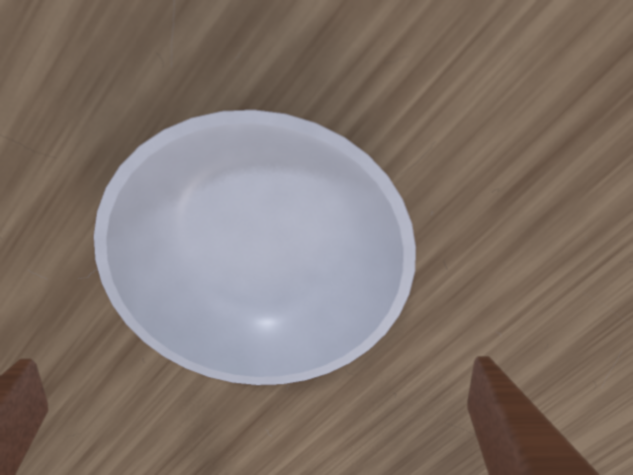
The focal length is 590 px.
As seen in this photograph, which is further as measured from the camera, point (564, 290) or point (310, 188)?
point (564, 290)

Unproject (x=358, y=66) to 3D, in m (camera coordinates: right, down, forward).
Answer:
(0.011, -0.043, 0.147)

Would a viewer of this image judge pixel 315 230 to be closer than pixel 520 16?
No

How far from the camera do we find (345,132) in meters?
0.15

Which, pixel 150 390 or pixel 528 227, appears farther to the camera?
pixel 150 390

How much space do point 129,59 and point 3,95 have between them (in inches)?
1.38

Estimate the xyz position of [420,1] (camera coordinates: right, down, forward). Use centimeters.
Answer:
(2.5, -5.6, 13.9)

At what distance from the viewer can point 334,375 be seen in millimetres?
197

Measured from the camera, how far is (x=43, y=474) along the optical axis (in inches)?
8.77

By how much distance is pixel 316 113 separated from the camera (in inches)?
6.01

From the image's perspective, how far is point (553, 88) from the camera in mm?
149

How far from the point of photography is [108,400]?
204 mm

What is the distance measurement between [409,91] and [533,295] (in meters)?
0.08

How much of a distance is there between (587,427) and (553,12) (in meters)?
0.14

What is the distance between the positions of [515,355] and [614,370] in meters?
0.04

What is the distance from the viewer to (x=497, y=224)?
0.553 ft

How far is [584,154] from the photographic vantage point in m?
0.16
